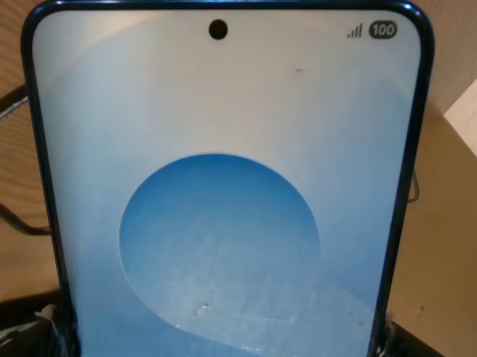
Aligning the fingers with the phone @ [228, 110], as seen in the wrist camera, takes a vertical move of six centimetres up.
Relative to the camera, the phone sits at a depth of seven centimetres.
